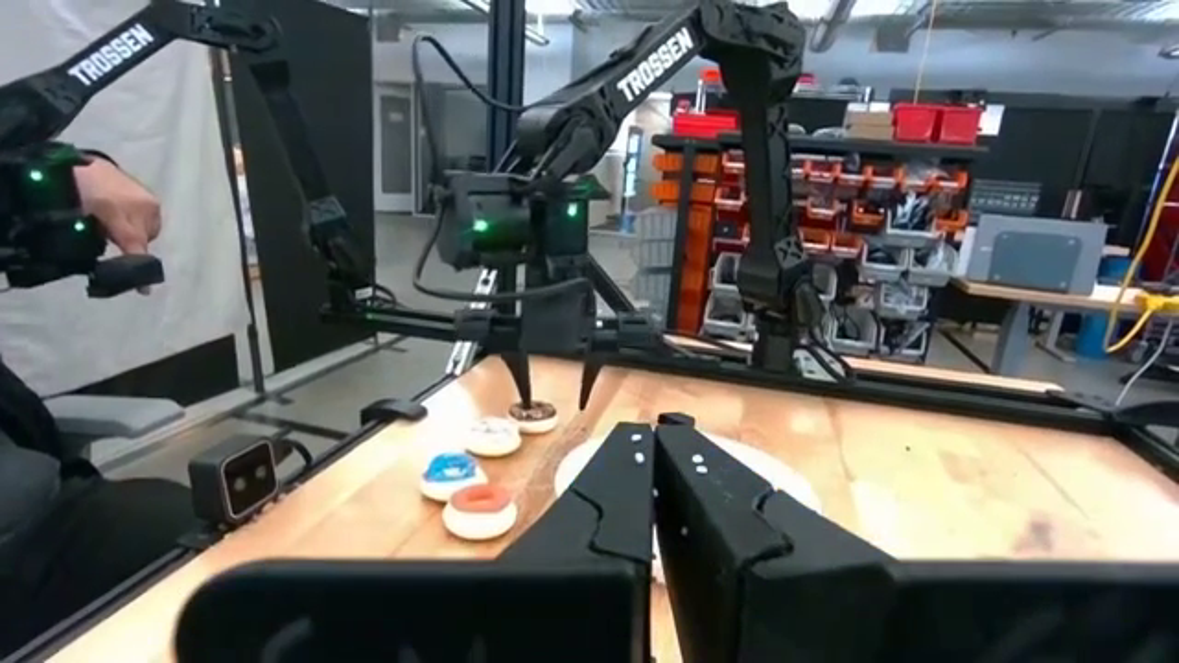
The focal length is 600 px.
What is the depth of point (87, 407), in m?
0.866
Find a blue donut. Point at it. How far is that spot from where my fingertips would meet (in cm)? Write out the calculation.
Where the fingertips would meet: at (650, 435), depth ≈ 10.9 cm
Blue donut: at (452, 466), depth ≈ 46.2 cm
Forward = object depth - fingertip depth = 46.2 - 10.9 = 35.3 cm
Right of the fingertips ≈ -11.9 cm
Down from the fingertips ≈ 8.4 cm
Distance = √(forward² + right² + down²) = √(35.3² + (-11.9)² + 8.4²) = 38.2 cm
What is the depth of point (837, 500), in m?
0.482
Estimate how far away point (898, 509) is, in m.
0.472
